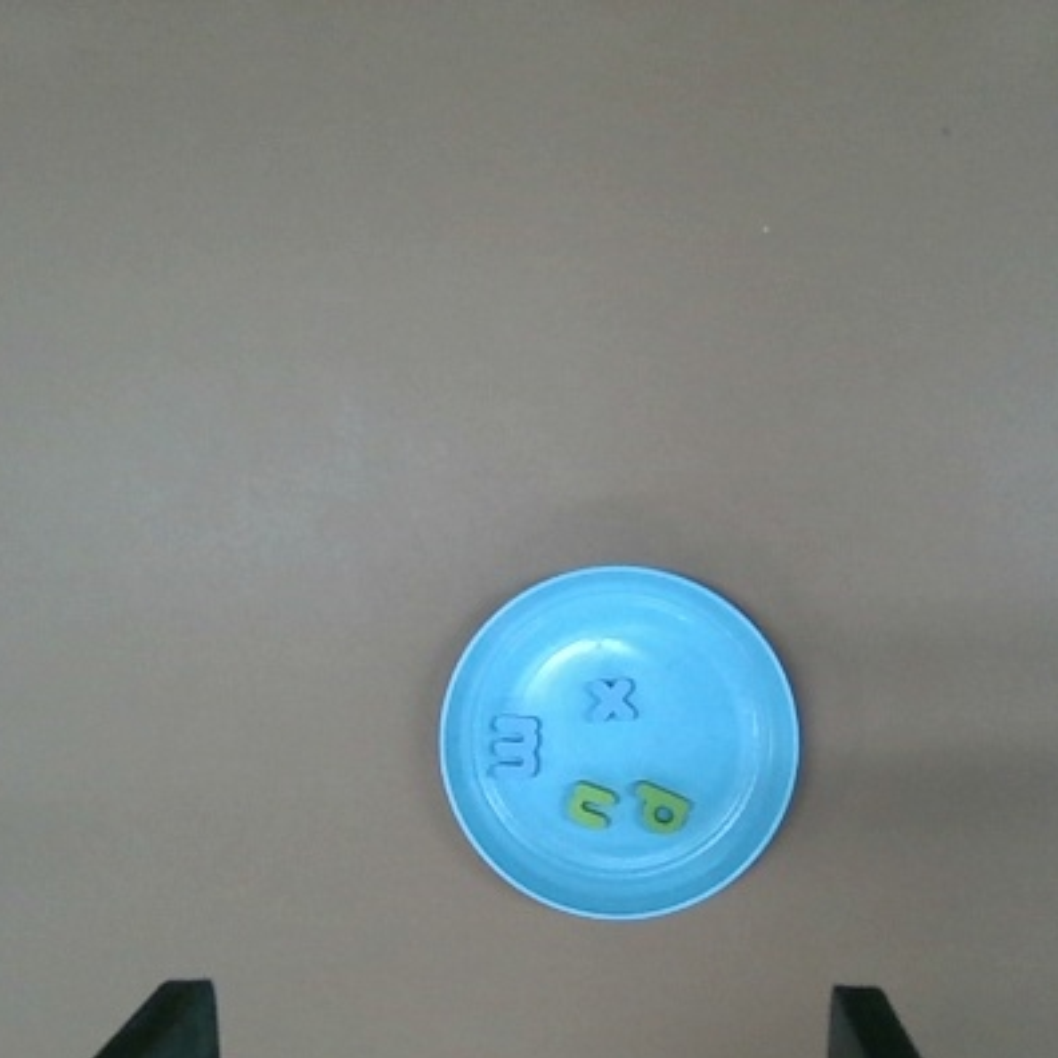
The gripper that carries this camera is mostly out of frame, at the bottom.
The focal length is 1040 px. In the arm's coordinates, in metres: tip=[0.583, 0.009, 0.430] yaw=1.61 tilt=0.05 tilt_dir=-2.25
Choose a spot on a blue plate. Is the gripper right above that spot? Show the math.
Blue plate: at (618, 741)
Where the gripper would land: (601, 719)
Offset right in the image ~ 0.011 m
Offset up in the image ~ -0.012 m
Image right, in the arm's axes = (cos(yaw), sin(yaw)) = (cos(1.61), sin(1.61)) = (-0.039, 0.999)
Image up, in the arm's axes = (-sin(yaw), cos(yaw)) = (-0.999, -0.039)
Move = offset right * image right + offset up * image up = 0.011 * (-0.039, 0.999) + (-0.012) * (-0.999, -0.039) = (0.012, 0.011) m
Goal = tip + move = (0.583, 0.009) + (0.012, 0.011) = (0.595, 0.020) m
Distance to move = sqrt(0.012**2 + 0.011**2) = 0.016 m
Lined up (within 0.02 m)? 0.016 < 0.02, so yes
